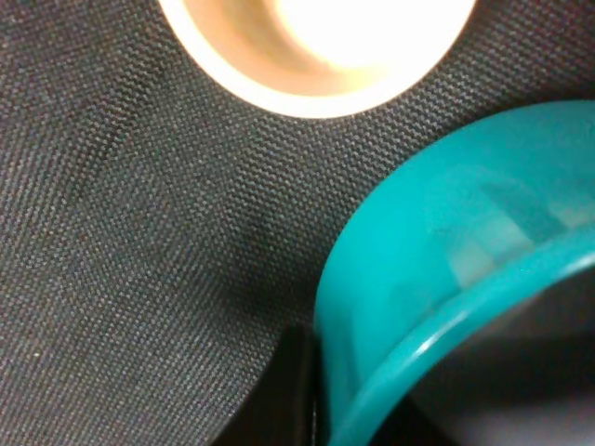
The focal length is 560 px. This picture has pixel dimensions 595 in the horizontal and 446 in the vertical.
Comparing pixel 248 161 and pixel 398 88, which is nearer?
pixel 398 88

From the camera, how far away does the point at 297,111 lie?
0.112m

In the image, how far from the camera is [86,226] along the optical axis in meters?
0.155

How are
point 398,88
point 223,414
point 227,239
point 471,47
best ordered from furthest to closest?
1. point 223,414
2. point 227,239
3. point 471,47
4. point 398,88

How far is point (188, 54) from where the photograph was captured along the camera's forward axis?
0.450ft

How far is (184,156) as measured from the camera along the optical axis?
147mm

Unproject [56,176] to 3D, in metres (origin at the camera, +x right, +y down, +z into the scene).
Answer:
(-0.063, -0.012, 0.150)

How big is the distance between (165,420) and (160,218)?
68 mm

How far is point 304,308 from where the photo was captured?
162 mm

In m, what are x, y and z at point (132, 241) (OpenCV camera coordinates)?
(-0.045, 0.006, 0.156)

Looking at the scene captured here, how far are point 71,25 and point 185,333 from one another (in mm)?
88

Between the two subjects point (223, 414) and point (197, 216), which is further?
point (223, 414)

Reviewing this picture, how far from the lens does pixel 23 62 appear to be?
13.9cm

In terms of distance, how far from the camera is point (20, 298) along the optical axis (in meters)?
0.164

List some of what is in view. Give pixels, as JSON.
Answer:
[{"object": "outer teal wall", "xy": [418, 261]}]

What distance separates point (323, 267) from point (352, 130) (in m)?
0.039

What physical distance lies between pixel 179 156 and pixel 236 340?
0.187ft

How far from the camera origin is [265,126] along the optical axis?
14.2 cm
